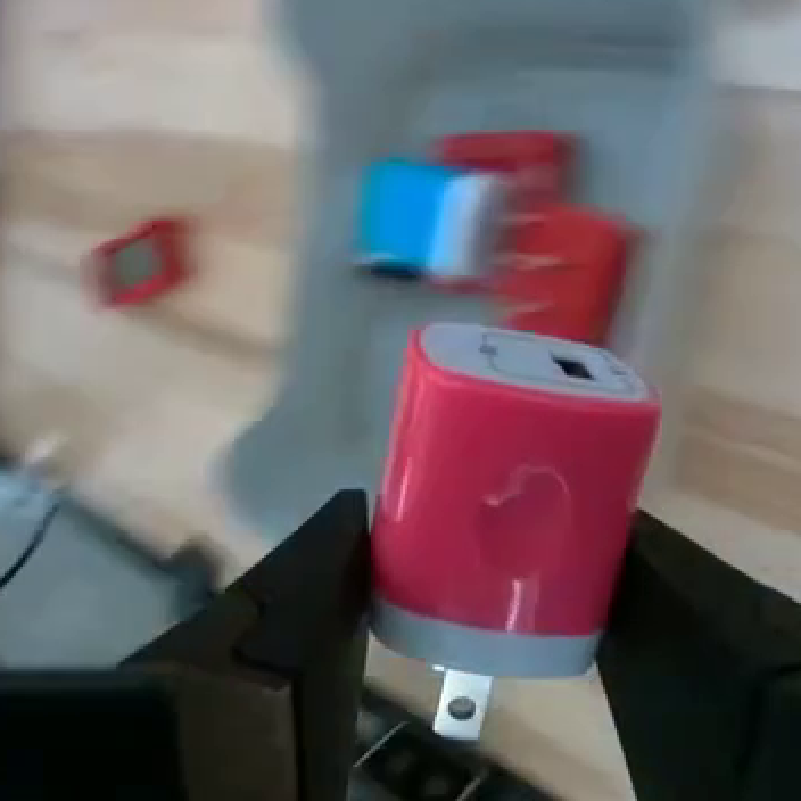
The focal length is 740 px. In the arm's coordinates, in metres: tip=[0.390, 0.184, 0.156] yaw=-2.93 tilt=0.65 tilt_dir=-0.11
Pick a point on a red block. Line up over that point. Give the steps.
Red block: pixel (560, 271)
Where the gripper would land: (735, 387)
Error right in the picture ≈ -0.037 m
Error up in the picture ≈ 0.038 m
Picture right, in the arm's axes = (cos(yaw), sin(yaw)) = (cos(-2.93), sin(-2.93)) = (-0.978, -0.210)
Picture up, in the arm's axes = (-sin(yaw), cos(yaw)) = (0.210, -0.978)
Move = error right · picture right + error up · picture up = -0.037 · (-0.978, -0.210) + 0.038 · (0.210, -0.978) = (0.044, -0.029) m
Goal = tip + move = (0.390, 0.184) + (0.044, -0.029) = (0.434, 0.155) m
Distance to move = √(0.044² + (-0.029)²) = 0.053 m
Lined up before the move (within 0.02 m)? 0.053 ≥ 0.02, so no
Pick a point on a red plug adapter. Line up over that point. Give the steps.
Red plug adapter: pixel (526, 424)
Where the gripper would land: (735, 387)
Error right in the picture ≈ 0.018 m, after correcting for the viewing angle (in raw pixels, the point is left of the landing spot)
Error up in the picture ≈ 0.021 m, after correcting for the viewing angle (in raw pixels, the point is below the landing spot)
Picture right, in the arm's axes = (cos(yaw), sin(yaw)) = (cos(-2.93), sin(-2.93)) = (-0.978, -0.210)
Picture up, in the arm's axes = (-sin(yaw), cos(yaw)) = (0.210, -0.978)
Move = error right · picture right + error up · picture up = 0.018 · (-0.978, -0.210) + 0.021 · (0.210, -0.978) = (-0.013, -0.024) m
Goal = tip + move = (0.390, 0.184) + (-0.013, -0.024) = (0.377, 0.160) m
Distance to move = √((-0.013)² + (-0.024)²) = 0.027 m
Lined up before the move (within 0.02 m)? 0.027 ≥ 0.02, so no
